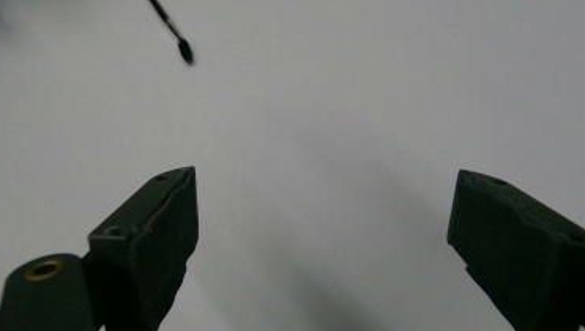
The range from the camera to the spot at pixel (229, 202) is 17.8cm.
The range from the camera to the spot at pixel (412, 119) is 19.7cm.
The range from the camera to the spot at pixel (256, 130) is 20.3cm.
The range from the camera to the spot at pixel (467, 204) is 9.2cm.
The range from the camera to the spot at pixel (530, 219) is 7.3cm.
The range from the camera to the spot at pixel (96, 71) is 24.8cm.
